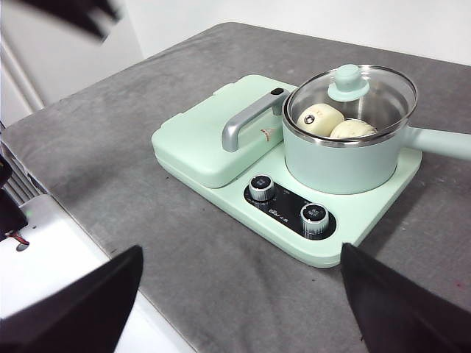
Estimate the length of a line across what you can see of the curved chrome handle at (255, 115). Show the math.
Actual size ≈ 13.0 cm
Opposite edges: (222, 143), (287, 90)
Size in the image = √((287 − 222)² + (143 − 90)²) = 84 px
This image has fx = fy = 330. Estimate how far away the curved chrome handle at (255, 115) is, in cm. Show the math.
Distance = focal length × actual size / size in the image = 330 × 13.0 / 84 = 51.1 cm
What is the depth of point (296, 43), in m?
0.924
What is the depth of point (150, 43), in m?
1.562
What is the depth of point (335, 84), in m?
0.407
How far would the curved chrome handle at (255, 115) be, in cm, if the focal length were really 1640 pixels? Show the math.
Distance = focal length × actual size / size in the image = 1640 × 13.0 / 84 = 253.8 cm
